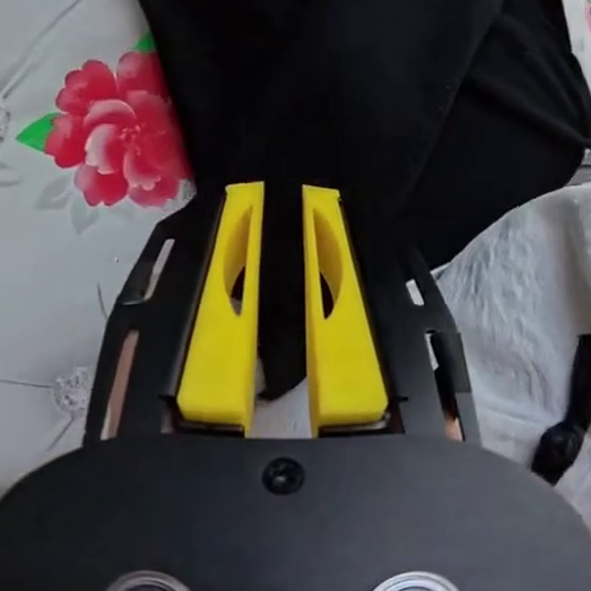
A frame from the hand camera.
The estimated depth of point (28,46) from the camera is 4.8 in.
In this image, the depth of point (55,362) is roughly 6.7 in.
Point (137,327) has a depth from the camera of 3.1 in.
Taking point (373,359) as the reference, point (134,204) is farther away by 3.7 in.
Going straight from point (511,123) to point (137,327) covers 13.9 in.
